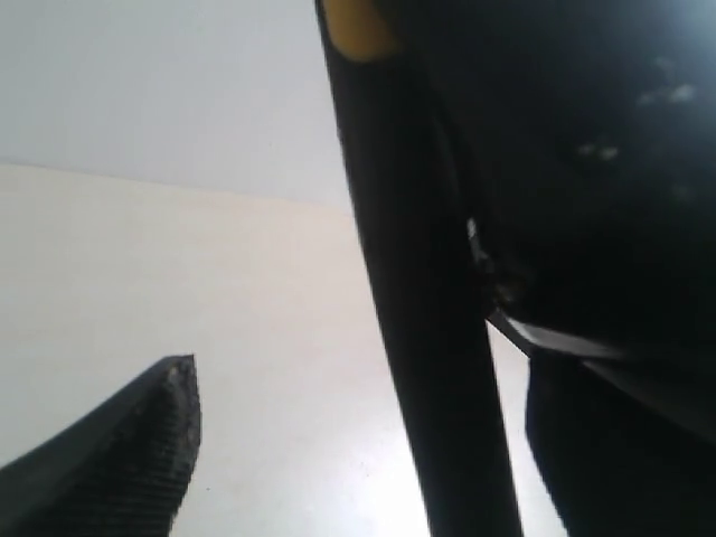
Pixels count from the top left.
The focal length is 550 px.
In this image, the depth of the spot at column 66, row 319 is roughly 384 mm.
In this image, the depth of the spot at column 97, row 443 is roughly 81 mm.
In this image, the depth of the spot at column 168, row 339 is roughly 429 mm.
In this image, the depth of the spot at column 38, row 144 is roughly 515 mm.
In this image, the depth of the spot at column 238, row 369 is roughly 448 mm.
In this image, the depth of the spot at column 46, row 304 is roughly 385 mm.
